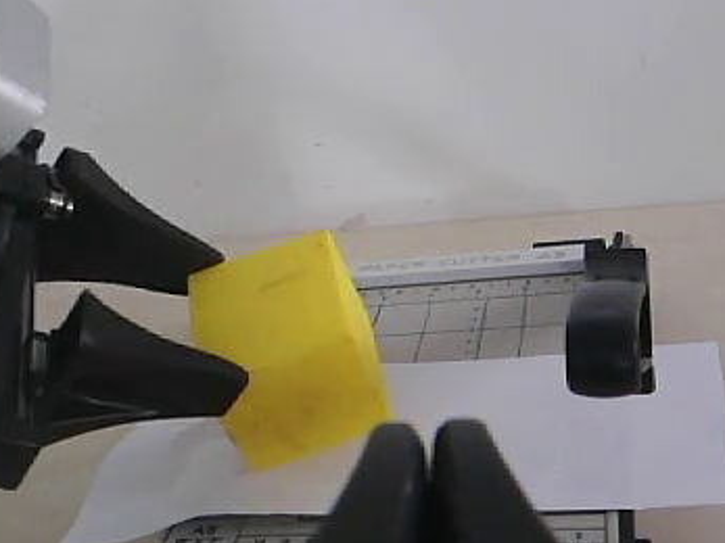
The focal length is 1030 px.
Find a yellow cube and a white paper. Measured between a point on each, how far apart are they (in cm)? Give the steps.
Yellow cube: pixel (281, 310), depth ≈ 40.1 cm
White paper: pixel (638, 452), depth ≈ 39.5 cm
Difference across the image ≈ 14.8 cm
Depth difference = 40.1 - 39.5 = 0.6 cm
Straight-line distance = √(difference across the image² + depth difference²) = √(14.8² + 0.6²) = 14.8 cm
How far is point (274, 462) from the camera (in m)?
0.409
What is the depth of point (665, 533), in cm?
41.2
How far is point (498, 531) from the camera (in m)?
0.090
